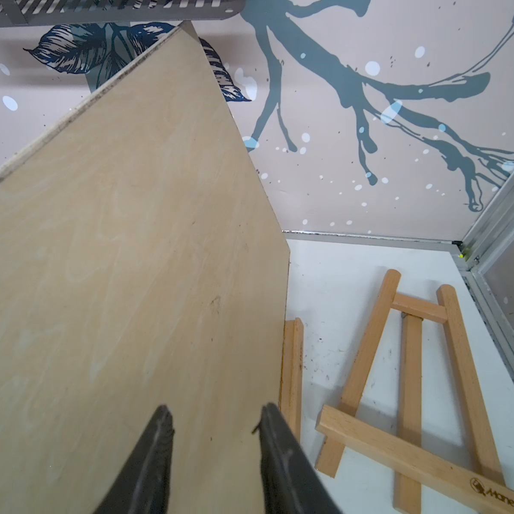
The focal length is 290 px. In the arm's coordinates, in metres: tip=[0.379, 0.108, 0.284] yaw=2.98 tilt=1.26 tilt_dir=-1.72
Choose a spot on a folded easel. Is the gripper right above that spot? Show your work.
Folded easel: pixel (406, 378)
Spot straight below the gripper: (228, 494)
Gap right in the image ≈ 0.216 m
Gap up in the image ≈ 0.119 m
Image right, in the arm's axes = (cos(yaw), sin(yaw)) = (cos(2.98), sin(2.98)) = (-0.987, 0.161)
Image up, in the arm's axes = (-sin(yaw), cos(yaw)) = (-0.161, -0.987)
Move = gap right × image right + gap up × image up = 0.216 × (-0.987, 0.161) + 0.119 × (-0.161, -0.987) = (-0.232, -0.083) m
New position = tip + move = (0.379, 0.108) + (-0.232, -0.083) = (0.147, 0.025) m
Distance to move = √((-0.232)² + (-0.083)²) = 0.246 m
Lined up (within 0.02 m)? 0.246 ≥ 0.02, so no
